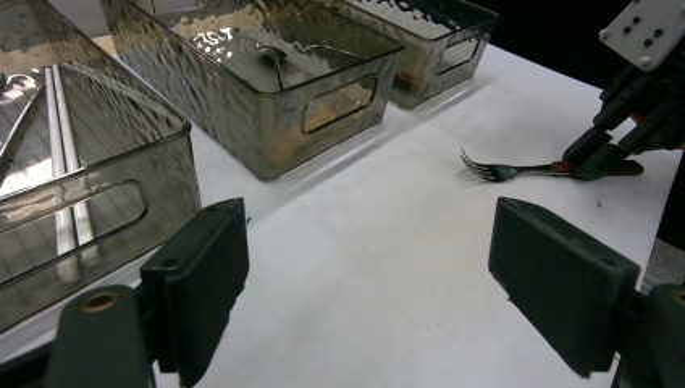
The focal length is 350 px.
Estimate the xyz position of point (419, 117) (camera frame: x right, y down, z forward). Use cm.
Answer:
(8.1, -8.1, 36.8)

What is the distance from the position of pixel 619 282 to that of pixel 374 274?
17.2cm

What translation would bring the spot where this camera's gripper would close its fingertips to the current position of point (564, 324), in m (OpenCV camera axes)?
(0.036, 0.019, -0.042)

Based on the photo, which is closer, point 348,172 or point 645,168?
point 348,172

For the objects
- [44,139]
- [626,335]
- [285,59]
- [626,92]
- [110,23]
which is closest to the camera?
[626,335]

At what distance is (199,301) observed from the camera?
6.9cm

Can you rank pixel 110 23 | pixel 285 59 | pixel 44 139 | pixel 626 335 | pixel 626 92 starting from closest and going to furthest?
pixel 626 335
pixel 44 139
pixel 626 92
pixel 110 23
pixel 285 59

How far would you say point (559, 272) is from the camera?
0.07m

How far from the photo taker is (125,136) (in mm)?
281

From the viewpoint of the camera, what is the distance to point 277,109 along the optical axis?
0.23 metres

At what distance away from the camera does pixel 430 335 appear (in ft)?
0.67

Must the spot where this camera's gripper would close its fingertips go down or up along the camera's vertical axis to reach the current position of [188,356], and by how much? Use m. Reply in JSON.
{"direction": "down", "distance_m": 0.024}

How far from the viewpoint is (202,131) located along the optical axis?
0.991ft

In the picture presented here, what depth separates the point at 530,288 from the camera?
3.20 inches

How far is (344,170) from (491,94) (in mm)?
250

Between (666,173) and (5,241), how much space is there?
0.56 metres

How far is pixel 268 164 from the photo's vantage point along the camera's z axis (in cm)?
25.8

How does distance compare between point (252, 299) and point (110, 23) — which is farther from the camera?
point (110, 23)

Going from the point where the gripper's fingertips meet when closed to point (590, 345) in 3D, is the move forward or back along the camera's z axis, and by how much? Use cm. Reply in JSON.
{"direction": "back", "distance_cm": 4.7}

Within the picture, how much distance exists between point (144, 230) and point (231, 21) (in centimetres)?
34.8

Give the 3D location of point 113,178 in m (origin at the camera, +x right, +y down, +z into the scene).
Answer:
(-0.109, -0.008, 0.165)

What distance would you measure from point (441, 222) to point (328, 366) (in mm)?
137

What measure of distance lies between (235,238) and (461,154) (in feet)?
0.94

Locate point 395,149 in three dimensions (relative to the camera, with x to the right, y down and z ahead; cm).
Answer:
(4.8, -4.1, 32.3)

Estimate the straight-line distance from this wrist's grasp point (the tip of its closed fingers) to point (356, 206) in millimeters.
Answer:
153

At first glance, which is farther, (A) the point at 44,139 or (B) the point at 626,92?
(B) the point at 626,92

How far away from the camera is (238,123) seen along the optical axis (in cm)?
25.2
